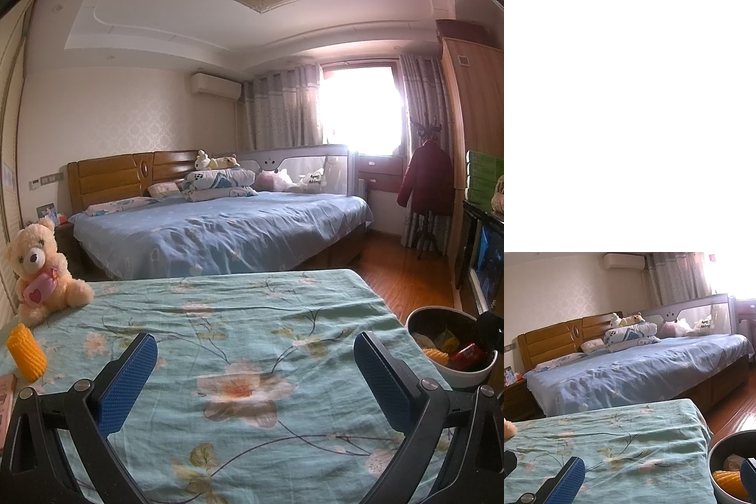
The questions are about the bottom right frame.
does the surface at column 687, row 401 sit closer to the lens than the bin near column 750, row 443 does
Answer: no
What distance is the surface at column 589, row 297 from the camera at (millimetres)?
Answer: about 2835 millimetres
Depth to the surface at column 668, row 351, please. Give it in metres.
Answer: about 1.066 metres
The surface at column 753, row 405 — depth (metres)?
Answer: about 1.236 metres
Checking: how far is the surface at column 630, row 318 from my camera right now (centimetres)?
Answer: about 208.3 centimetres
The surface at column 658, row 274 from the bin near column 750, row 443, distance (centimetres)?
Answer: about 346.3 centimetres
